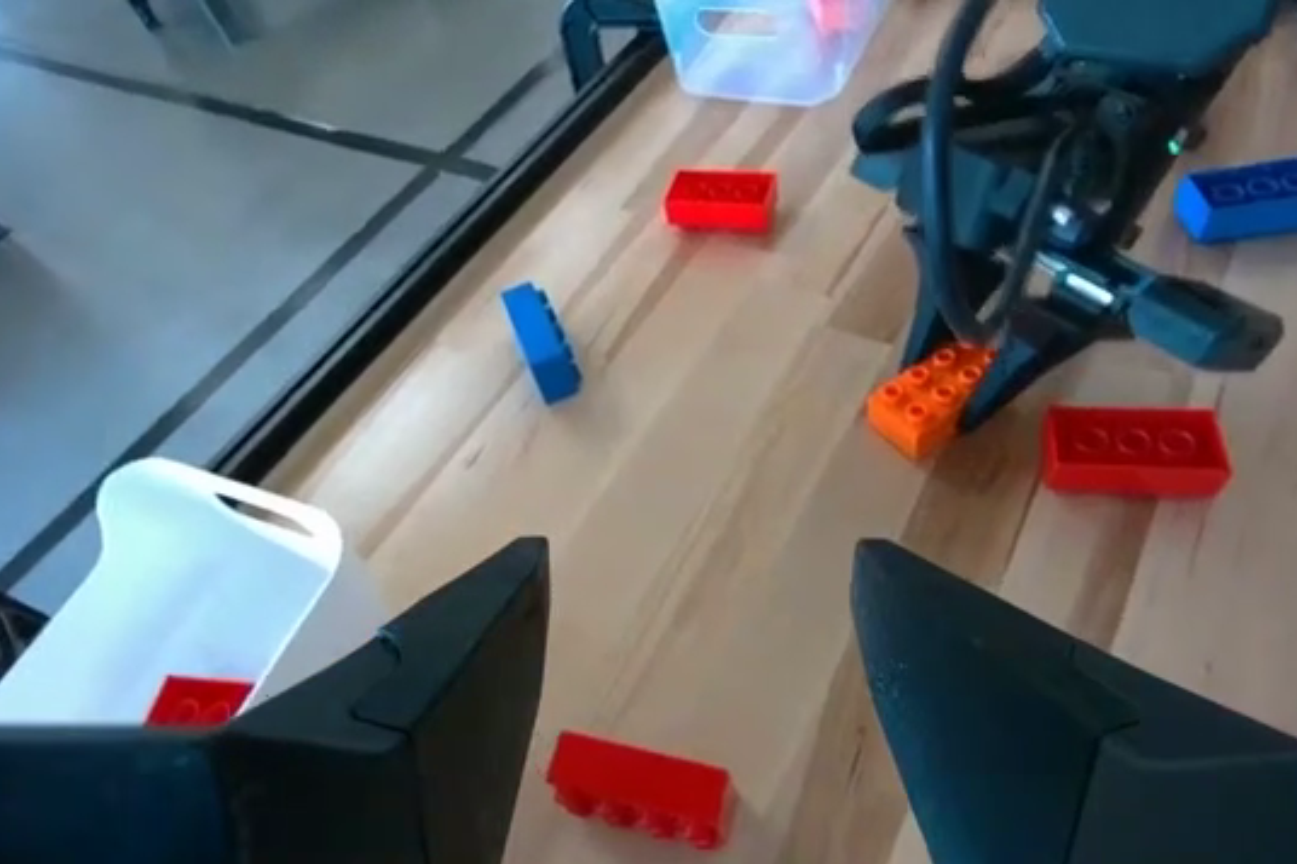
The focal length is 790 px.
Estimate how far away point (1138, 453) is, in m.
0.320
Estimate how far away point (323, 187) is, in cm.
231.5
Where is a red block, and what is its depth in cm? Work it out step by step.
Position in the image: (661, 795)
Endpoints: (549, 768), (730, 813)
Size in the image = sqrt((730 - 549)^2 + (813 - 768)^2) = 187 px
Actual size ≈ 6.7 cm
Distance from the camera = focal length * actual size / size in the image = 790 * 6.7 / 187 = 28.3 cm
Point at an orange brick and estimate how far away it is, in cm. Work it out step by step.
Position in the image: (918, 400)
Endpoints: (883, 435), (988, 365)
Size in the image = sqrt((988 - 883)^2 + (435 - 365)^2) = 126 px
Actual size ≈ 5.6 cm
Distance from the camera = focal length * actual size / size in the image = 790 * 5.6 / 126 = 35.1 cm
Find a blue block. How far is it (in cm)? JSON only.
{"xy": [1274, 197], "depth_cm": 38.9}
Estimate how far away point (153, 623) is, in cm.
37.4
